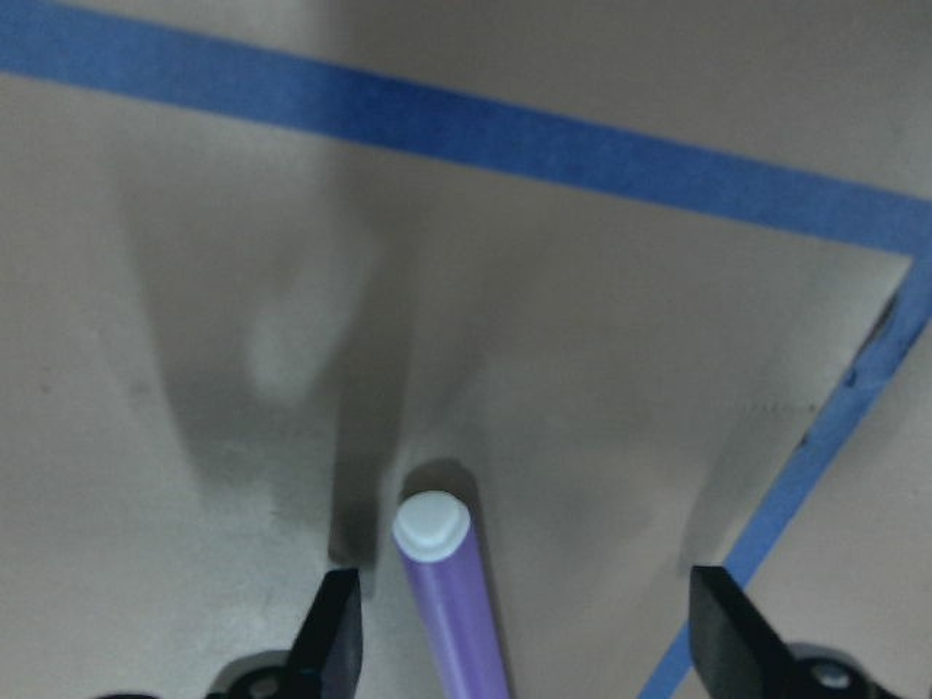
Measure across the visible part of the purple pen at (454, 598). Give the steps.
True size ≈ 1.5 cm
Endpoints: (419, 610), (486, 588)
Apparent size = √((486 - 419)² + (610 - 588)²) = 71 px
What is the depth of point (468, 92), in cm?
9.5
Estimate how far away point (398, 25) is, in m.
0.090
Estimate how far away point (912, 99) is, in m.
0.103
